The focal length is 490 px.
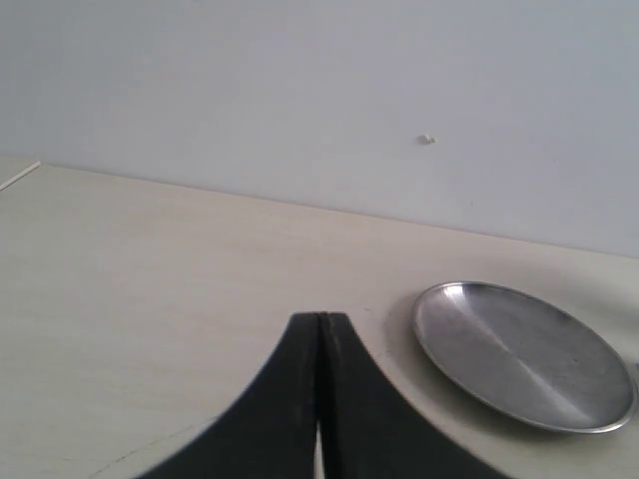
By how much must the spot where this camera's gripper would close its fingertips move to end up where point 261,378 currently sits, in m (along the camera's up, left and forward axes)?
(0.004, 0.011, -0.035)

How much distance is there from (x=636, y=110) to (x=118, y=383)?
2.164ft

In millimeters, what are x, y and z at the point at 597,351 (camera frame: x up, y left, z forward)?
(-131, -272, 483)

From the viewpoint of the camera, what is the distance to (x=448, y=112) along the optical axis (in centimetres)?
63.3

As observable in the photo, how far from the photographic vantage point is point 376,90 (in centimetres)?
62.3

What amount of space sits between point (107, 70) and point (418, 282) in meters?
0.463

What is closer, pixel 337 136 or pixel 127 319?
pixel 127 319

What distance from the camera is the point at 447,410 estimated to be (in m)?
0.397

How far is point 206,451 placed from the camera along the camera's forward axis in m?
0.063

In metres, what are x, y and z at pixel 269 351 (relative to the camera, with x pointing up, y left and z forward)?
(-0.116, 0.042, 0.423)

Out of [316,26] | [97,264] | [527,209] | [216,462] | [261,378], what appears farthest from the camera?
[527,209]

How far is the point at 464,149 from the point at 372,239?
173 mm

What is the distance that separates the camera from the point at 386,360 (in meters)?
0.437

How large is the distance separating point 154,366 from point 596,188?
1.987 feet

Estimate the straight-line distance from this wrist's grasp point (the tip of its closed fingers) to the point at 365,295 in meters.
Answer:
0.410

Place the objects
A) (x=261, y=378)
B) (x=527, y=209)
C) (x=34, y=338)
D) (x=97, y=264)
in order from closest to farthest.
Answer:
1. (x=261, y=378)
2. (x=34, y=338)
3. (x=97, y=264)
4. (x=527, y=209)

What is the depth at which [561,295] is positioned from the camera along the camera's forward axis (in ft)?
1.952

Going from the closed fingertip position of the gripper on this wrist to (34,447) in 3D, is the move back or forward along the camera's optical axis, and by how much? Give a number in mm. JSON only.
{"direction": "forward", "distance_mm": 192}

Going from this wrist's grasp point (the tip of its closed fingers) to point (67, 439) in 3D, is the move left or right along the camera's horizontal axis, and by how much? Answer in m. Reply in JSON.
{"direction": "left", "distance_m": 0.163}

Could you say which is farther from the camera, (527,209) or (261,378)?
(527,209)

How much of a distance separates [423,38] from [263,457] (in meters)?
0.600

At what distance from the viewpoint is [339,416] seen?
74mm

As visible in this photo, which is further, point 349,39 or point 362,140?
point 362,140

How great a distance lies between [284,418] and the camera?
73mm

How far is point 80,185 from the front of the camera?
2.108ft

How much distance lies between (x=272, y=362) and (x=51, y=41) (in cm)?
65.1

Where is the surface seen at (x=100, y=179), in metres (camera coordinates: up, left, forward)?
(0.051, 0.293, 0.667)
